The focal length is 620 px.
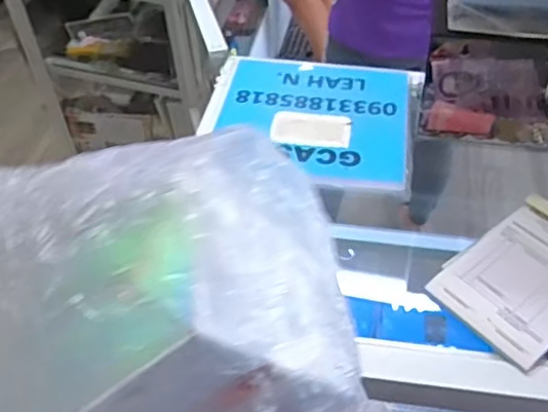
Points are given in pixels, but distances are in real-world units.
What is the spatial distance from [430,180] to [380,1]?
592 millimetres

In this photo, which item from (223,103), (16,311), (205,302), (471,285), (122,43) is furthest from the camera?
(122,43)

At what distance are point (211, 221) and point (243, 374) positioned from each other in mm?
62

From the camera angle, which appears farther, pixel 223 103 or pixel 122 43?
pixel 122 43

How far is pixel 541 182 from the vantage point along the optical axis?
195.4 cm

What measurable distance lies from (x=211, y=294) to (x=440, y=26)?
425 millimetres

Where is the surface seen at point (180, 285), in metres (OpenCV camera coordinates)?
(-0.033, 0.028, 0.231)

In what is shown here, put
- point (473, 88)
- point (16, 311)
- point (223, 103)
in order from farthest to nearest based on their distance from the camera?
point (223, 103), point (473, 88), point (16, 311)

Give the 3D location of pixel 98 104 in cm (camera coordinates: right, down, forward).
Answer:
(-47.0, -27.7, 172.7)

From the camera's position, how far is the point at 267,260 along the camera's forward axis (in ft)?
0.778

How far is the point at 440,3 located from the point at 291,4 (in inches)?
60.94

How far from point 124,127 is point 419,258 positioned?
1015 mm

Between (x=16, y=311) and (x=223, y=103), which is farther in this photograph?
(x=223, y=103)

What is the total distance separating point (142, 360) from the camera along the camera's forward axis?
23.9 centimetres

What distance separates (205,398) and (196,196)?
0.263 ft

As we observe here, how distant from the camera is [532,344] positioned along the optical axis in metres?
0.485

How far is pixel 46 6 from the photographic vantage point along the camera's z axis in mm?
2576

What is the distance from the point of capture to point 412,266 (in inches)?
34.41

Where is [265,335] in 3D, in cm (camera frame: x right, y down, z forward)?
(-0.3, 4.8, 24.0)

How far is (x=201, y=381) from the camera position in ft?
0.807

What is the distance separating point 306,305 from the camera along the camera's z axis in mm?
257

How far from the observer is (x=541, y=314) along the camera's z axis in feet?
1.650

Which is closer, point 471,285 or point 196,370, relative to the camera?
point 196,370
